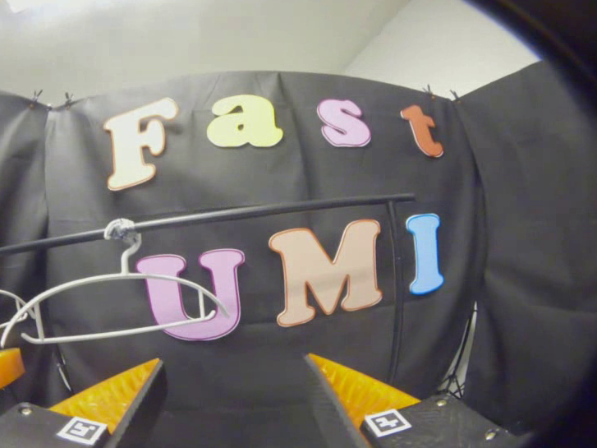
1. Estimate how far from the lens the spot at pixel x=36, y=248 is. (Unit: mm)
255
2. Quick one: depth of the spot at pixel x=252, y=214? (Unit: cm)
39.8
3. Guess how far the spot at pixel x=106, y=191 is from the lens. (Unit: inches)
24.7
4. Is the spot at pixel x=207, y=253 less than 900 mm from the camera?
Yes.
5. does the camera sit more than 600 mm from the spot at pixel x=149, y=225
No.
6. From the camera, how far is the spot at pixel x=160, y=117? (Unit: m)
0.729
